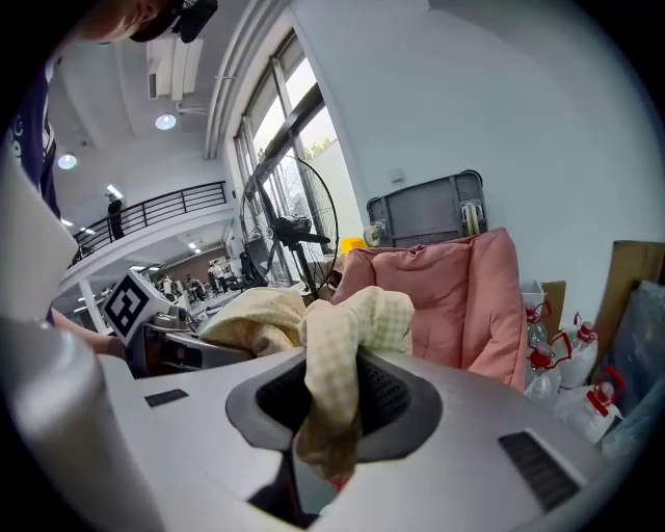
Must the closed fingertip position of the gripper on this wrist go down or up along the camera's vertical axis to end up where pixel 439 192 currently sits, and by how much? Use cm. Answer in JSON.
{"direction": "up", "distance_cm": 44.6}

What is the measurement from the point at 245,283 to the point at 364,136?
381.8 centimetres

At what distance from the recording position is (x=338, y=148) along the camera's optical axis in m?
1.556

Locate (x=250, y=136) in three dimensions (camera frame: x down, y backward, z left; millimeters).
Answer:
(-3152, -2850, 2005)

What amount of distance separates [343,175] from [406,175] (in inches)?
36.86

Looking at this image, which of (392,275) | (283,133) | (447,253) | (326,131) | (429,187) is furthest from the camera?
(283,133)

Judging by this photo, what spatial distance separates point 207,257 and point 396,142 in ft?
18.190

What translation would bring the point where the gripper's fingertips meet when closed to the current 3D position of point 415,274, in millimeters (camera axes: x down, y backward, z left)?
(-27, -425, -299)

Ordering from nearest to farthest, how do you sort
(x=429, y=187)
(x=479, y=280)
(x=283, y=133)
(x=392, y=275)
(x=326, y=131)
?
(x=479, y=280), (x=392, y=275), (x=429, y=187), (x=326, y=131), (x=283, y=133)

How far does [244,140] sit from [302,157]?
280.0 cm

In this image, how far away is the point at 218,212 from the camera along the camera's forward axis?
13.389 ft

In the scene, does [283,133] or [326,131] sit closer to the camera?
[326,131]

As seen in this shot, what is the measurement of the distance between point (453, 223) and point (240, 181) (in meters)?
4.814

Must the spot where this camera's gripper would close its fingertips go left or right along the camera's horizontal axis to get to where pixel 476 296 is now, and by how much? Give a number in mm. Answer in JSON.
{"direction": "right", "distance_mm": 431}

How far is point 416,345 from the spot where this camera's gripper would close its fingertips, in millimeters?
554

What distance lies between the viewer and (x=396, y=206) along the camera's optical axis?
891 mm

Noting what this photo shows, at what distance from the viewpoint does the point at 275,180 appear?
2666 millimetres

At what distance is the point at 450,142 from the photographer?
2.144 ft

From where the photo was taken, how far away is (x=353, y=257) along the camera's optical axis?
0.729m

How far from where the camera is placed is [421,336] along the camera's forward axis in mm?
498

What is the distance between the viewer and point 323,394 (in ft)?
0.251

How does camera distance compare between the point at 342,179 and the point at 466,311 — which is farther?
the point at 342,179

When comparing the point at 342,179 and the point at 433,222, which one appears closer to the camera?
the point at 433,222

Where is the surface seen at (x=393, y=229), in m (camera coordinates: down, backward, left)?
(-0.245, -0.947, -0.374)

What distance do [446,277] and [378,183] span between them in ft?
3.047

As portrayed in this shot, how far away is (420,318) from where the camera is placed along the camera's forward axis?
0.523 metres

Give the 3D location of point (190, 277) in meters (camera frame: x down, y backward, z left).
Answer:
(0.319, -3.830, 4.429)
